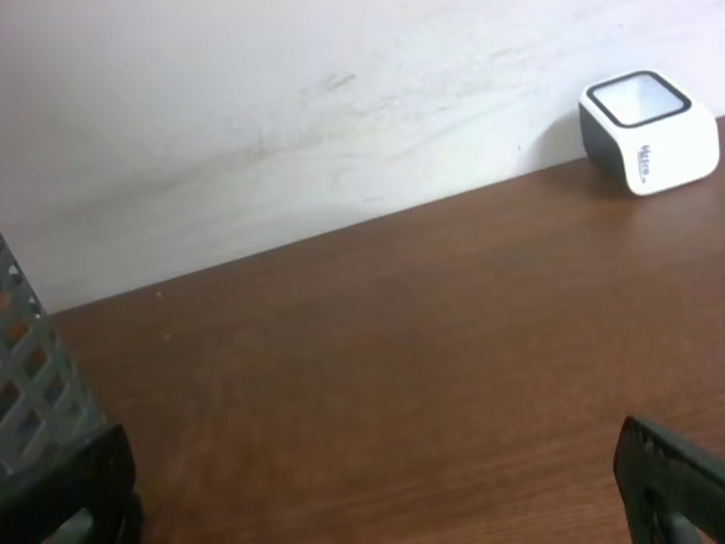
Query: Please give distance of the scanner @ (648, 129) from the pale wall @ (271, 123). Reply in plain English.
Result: Straight-line distance, the scanner @ (648, 129) to the pale wall @ (271, 123): 0.404 metres.
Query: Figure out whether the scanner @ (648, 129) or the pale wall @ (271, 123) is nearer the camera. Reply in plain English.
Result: Comparing the pale wall @ (271, 123) with the scanner @ (648, 129), the nearer to the camera is the scanner.
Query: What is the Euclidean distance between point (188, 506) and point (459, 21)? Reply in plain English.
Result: The Euclidean distance from point (188, 506) to point (459, 21) measures 0.520 metres.
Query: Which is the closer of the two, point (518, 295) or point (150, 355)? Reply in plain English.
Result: Between point (518, 295) and point (150, 355), the one that comes first in depth is point (518, 295).
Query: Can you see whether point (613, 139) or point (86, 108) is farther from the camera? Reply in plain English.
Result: Between point (613, 139) and point (86, 108), the more distant from the lens is point (86, 108).
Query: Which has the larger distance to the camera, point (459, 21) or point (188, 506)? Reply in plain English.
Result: Depth comparison of point (459, 21) and point (188, 506): the farther is point (459, 21).
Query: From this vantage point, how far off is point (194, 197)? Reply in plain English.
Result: The range from the camera to point (194, 197) is 0.636 metres.
